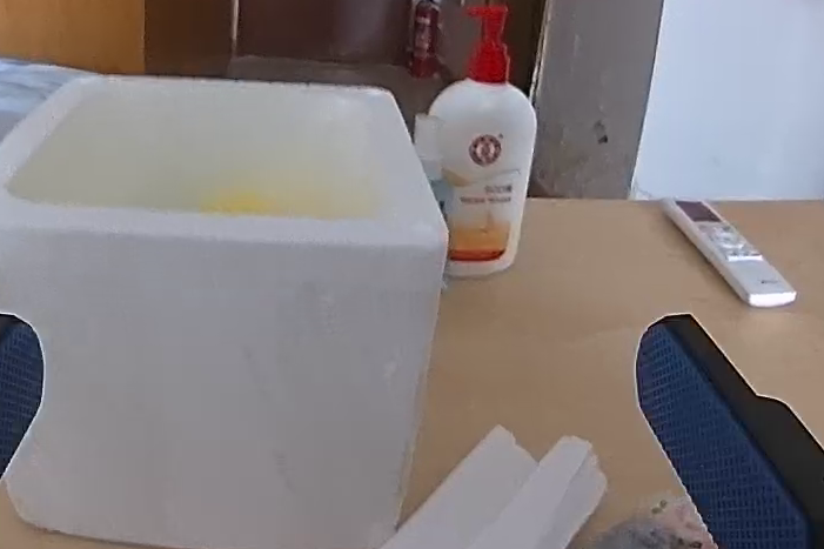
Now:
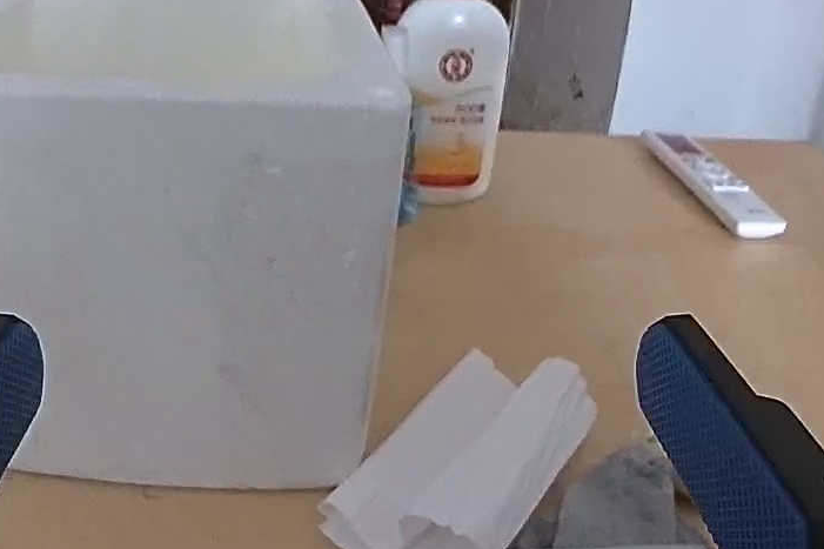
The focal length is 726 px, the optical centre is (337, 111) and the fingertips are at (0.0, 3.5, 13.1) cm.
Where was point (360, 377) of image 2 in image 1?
[397, 465]
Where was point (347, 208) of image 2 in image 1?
[390, 329]
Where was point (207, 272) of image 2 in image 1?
[263, 380]
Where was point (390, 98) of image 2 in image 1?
[431, 234]
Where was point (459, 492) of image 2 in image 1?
out of view
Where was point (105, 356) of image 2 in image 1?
[165, 445]
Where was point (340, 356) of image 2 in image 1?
[379, 448]
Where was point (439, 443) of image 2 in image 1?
[464, 515]
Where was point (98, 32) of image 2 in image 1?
[152, 145]
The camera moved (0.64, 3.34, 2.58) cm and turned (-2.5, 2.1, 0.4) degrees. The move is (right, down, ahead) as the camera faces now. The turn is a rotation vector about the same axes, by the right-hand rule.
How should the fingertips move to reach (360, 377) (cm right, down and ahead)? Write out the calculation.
Match in image 1: (397, 465)
Lens distortion: too large to triangulate
Depth ≈ 23.5 cm
Right of the camera ≈ 0.8 cm
Down from the camera ≈ 9.1 cm
Offset = (right, down, depth) − fingertips = (0.8, 9.1, 23.5) − (0.0, 3.5, 13.1) = (0.8, 5.6, 10.4) cm
Between the fingers? no
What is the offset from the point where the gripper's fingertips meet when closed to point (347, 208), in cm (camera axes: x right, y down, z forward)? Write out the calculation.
Match in image 1: (390, 329)
Lens distortion: too large to triangulate
Depth ≈ 21.1 cm
Right of the camera = (x − centre x) × depth / focal length = (347 − 337) × 21.1 / 726 = 0.3 cm
Down from the camera = (y − centre y) × depth / focal length = (208 − 111) × 21.1 / 726 = 2.8 cm
Offset = (right, down, depth) − fingertips = (0.3, 2.8, 21.1) − (0.0, 3.5, 13.1) = (0.3, -0.7, 8.0) cm
Between the fingers? no
